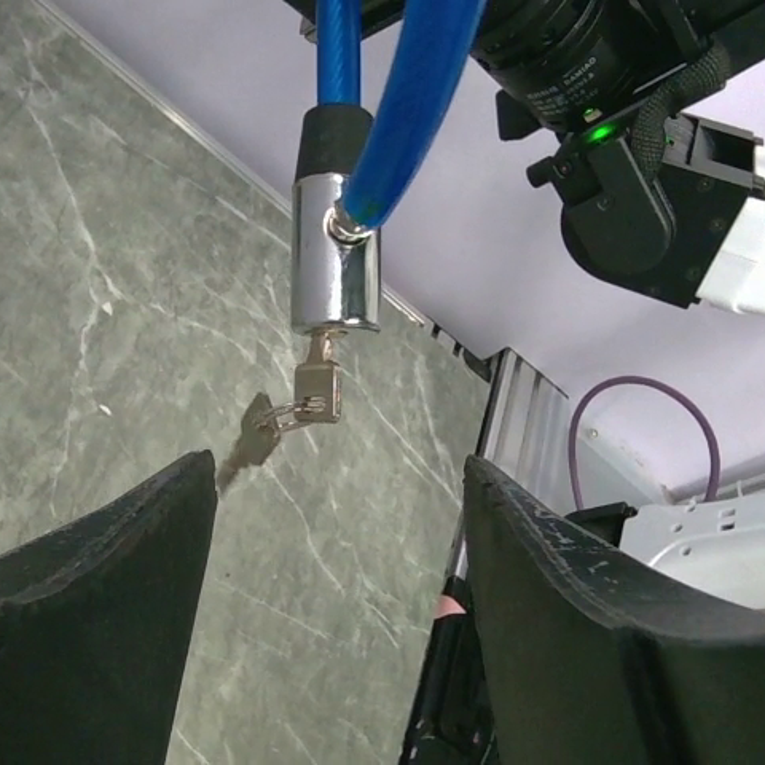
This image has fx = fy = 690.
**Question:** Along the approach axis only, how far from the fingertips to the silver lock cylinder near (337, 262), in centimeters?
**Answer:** 5

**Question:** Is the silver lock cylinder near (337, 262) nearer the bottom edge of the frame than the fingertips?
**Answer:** no

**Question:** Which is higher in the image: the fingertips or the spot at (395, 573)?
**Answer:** the fingertips

